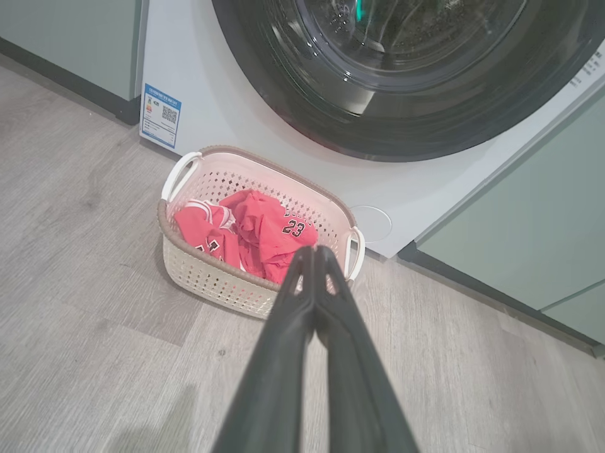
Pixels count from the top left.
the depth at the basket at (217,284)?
about 0.452m

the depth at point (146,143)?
about 0.691m

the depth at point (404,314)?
about 0.696m

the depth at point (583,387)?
about 0.799m

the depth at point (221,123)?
about 0.584m

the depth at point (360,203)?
about 0.639m

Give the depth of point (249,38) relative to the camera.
about 0.440m

